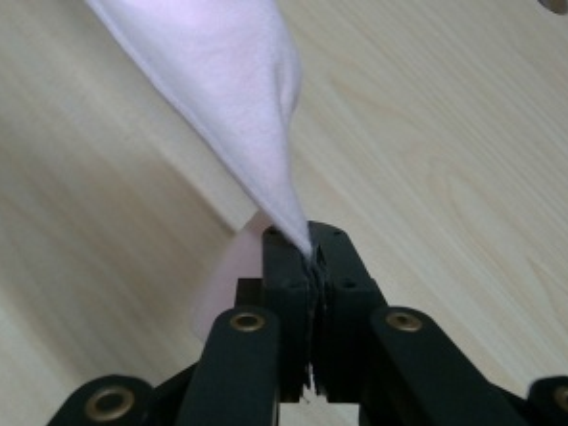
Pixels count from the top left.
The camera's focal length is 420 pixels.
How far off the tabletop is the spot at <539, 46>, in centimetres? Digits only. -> 0.0
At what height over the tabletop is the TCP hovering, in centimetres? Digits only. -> 7.5
